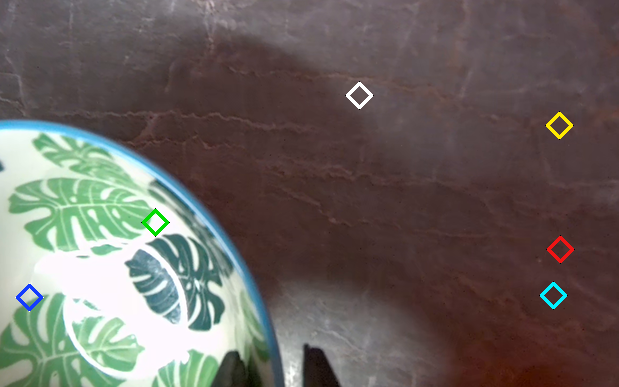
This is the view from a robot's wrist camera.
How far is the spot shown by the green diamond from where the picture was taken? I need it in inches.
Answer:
5 in or so.
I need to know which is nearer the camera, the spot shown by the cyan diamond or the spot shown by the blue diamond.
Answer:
Looks like the spot shown by the blue diamond.
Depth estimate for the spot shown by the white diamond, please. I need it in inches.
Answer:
Close to 5 in.
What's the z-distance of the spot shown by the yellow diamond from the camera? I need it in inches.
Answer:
Estimated at 5 in.
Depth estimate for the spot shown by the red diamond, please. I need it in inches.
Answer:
5 in.
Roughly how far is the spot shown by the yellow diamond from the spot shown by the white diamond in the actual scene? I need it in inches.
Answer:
About 3 in apart.
